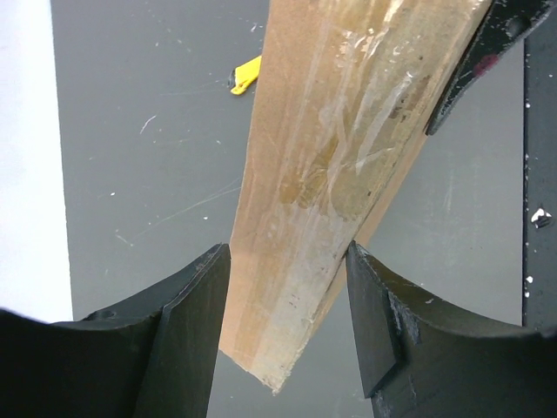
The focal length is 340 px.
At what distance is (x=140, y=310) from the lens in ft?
0.256

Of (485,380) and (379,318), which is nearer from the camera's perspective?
(485,380)

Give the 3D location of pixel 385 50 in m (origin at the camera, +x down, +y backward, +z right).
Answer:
(-0.050, -0.106, 0.032)

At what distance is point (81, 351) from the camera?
0.156 ft

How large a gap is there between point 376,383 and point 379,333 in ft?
0.051

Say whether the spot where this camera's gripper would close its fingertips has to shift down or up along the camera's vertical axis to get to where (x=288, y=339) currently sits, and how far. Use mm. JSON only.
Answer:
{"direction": "down", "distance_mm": 56}

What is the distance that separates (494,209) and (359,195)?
31.5 cm

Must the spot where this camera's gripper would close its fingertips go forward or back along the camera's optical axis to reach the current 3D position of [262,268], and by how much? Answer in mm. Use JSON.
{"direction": "forward", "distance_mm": 31}

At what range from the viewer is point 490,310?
0.382 m

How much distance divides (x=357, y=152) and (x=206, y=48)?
0.445 m

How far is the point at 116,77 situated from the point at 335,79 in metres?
0.556

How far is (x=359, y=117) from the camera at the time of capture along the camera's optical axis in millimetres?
119

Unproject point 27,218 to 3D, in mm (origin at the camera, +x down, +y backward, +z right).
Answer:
(15, -586, -446)

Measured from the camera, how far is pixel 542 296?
360mm

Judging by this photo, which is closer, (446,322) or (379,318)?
(446,322)

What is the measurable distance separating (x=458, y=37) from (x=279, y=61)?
0.059 m

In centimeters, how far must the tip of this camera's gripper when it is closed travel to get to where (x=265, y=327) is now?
7.4

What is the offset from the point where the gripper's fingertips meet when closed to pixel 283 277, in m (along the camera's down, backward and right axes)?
(0.016, -0.026, -0.001)

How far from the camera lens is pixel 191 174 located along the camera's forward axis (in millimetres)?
513

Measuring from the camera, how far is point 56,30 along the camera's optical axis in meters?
0.601

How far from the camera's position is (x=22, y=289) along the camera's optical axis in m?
0.578

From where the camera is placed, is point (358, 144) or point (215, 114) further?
point (215, 114)

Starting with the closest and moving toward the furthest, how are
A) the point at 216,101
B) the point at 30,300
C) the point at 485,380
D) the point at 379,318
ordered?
the point at 485,380, the point at 379,318, the point at 216,101, the point at 30,300

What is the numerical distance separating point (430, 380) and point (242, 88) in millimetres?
458

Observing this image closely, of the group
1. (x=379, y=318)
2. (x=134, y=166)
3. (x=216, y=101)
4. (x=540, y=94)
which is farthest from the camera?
(x=134, y=166)

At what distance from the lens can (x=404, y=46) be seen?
104mm

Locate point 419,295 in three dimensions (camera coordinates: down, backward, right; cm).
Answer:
(2.3, -8.9, 3.6)
